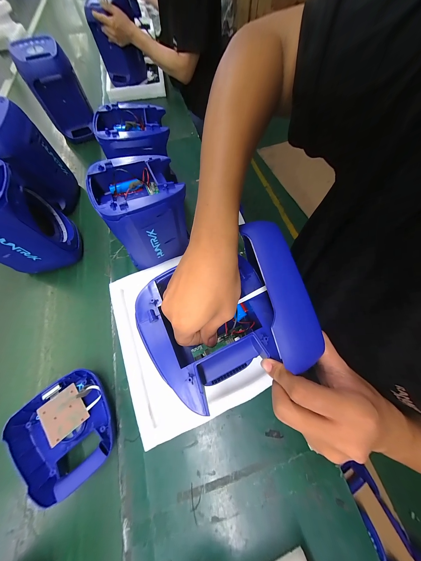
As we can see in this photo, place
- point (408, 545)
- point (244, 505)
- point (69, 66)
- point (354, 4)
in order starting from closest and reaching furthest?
point (354, 4), point (244, 505), point (69, 66), point (408, 545)

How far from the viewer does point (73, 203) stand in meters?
0.621

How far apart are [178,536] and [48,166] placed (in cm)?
90.4

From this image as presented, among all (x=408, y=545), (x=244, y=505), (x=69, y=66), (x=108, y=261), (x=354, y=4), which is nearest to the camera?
(x=354, y=4)

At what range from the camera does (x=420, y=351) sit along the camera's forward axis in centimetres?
18.7

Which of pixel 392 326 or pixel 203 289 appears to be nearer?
pixel 203 289

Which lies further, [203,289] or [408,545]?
[408,545]

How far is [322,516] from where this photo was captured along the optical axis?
0.308 m

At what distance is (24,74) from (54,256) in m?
0.713

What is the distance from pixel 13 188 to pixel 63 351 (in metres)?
0.380

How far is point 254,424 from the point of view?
35.9cm

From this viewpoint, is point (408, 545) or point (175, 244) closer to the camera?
point (175, 244)

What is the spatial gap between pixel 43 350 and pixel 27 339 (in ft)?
0.936

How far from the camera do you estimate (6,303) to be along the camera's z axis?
1.894ft

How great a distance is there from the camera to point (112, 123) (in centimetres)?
48.7

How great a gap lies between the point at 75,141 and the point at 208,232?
104.6 centimetres

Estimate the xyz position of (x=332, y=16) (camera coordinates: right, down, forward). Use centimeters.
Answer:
(11.4, -24.7, 16.5)

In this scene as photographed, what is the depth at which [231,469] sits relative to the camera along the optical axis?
1.090 feet

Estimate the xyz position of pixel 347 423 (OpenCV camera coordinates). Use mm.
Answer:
(111, 115, 143)

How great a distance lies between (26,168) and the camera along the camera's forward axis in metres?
0.481

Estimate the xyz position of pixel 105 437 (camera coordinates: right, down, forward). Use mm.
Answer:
(-203, 305, 343)

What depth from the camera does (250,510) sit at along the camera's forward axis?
30.9 centimetres

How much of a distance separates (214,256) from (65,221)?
0.600 meters
